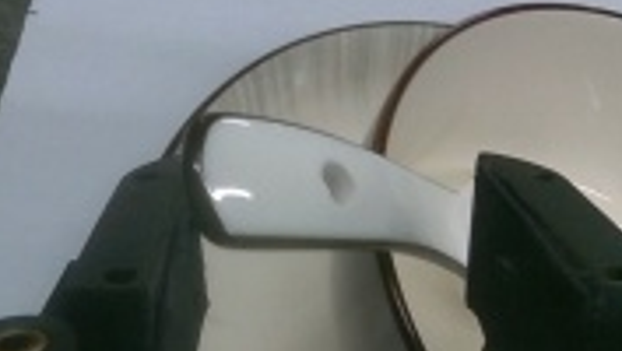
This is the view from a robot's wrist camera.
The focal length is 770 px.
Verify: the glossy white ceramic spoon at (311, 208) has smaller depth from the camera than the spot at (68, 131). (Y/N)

Y

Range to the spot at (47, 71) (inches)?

8.3 in

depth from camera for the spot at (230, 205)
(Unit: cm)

9.3 cm

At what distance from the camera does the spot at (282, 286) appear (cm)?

18.6 cm

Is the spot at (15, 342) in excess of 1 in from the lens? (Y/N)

Y

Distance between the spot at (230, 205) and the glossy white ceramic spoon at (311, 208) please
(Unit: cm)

1.1 cm

